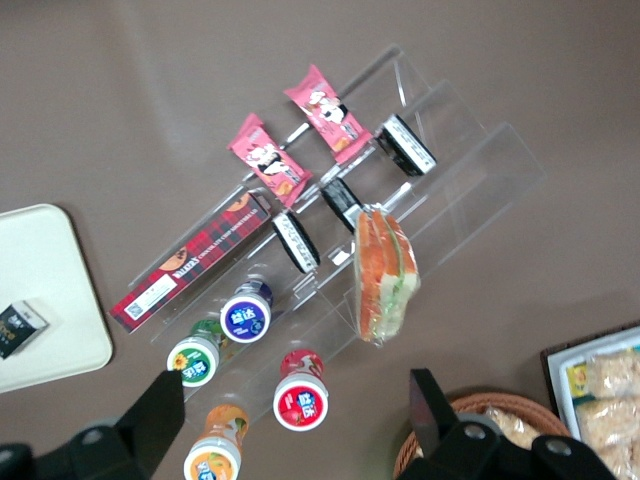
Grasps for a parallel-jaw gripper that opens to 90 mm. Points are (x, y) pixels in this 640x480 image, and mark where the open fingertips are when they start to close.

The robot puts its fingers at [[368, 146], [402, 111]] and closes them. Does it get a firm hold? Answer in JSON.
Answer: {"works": true}

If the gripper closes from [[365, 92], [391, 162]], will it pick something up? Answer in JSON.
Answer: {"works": false, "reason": "slips"}

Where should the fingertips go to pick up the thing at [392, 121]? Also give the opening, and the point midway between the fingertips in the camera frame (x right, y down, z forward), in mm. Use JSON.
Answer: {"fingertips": [[385, 163], [418, 133]], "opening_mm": 52, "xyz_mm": [93, -111, 465]}

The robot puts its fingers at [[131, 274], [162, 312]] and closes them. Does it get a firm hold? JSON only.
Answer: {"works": false, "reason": "off_balance"}

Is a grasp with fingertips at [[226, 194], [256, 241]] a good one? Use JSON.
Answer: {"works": false, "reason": "off_balance"}

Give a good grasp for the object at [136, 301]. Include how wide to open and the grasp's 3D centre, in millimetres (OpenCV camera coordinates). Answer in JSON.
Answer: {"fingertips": [[179, 241], [211, 277]], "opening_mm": 62, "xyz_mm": [-169, 25, 507]}

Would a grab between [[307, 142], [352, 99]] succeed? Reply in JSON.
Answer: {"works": true}

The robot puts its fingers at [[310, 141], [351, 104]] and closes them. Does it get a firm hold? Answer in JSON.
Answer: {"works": true}

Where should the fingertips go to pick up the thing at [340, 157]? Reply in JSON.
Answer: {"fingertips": [[308, 134], [346, 101]]}

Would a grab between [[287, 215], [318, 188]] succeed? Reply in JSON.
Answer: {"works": false, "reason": "slips"}

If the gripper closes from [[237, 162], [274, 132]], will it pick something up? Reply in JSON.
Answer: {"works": true}

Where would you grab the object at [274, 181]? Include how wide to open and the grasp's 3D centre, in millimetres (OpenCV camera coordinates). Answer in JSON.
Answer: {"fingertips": [[245, 167], [277, 139]], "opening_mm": 59, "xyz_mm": [-87, -121, 535]}

